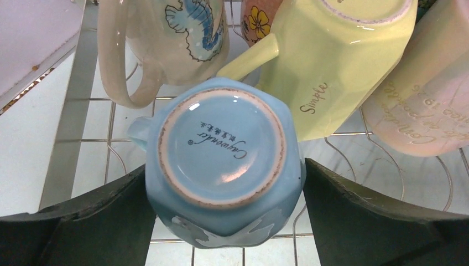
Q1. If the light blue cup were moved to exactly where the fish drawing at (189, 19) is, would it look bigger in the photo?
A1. no

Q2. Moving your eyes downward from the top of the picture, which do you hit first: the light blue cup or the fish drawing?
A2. the fish drawing

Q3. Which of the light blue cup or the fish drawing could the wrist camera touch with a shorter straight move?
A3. the light blue cup

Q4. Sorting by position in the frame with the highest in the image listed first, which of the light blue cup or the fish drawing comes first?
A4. the fish drawing

